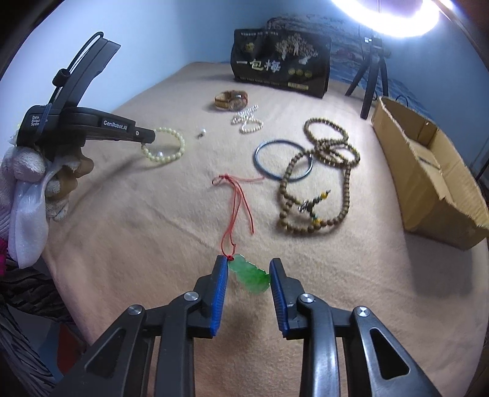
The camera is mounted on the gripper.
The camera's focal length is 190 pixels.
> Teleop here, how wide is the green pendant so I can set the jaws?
Around 0.014 metres, I'd say.
